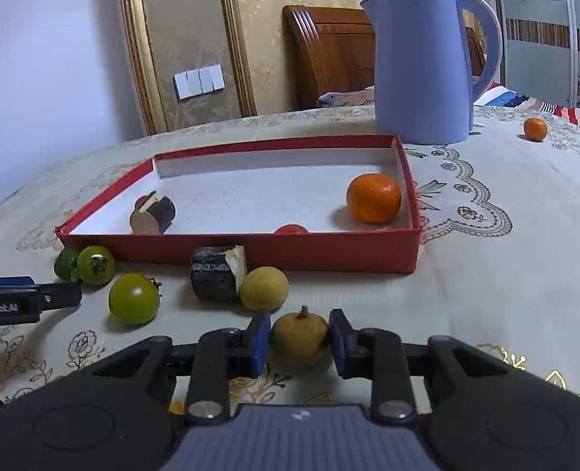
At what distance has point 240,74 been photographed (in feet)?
3.535

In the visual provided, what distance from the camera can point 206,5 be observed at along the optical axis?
89.9 centimetres

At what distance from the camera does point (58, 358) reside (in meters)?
0.169

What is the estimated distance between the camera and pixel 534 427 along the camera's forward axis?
0.039m

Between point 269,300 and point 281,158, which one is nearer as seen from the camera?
point 269,300

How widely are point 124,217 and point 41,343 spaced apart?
0.188 meters

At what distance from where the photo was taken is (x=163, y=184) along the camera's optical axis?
0.403m

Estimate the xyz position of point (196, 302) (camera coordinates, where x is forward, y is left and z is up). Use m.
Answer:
(0.206, 0.062, -0.044)

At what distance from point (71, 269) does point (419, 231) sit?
0.271 metres

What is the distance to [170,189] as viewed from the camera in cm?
38.4

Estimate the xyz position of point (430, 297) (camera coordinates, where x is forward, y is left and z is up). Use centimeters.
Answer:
(17.7, -8.3, -3.7)

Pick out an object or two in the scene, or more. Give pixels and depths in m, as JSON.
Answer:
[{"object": "small round yellow-brown fruit", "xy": [300, 339], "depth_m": 0.125}]

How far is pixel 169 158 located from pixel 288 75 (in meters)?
1.012

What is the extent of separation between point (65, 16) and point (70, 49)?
0.430ft

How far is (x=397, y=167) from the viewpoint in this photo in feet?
1.072

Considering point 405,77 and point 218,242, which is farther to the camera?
point 405,77

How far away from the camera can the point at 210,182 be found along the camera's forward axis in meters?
0.378

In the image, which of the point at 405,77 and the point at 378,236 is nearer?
the point at 378,236
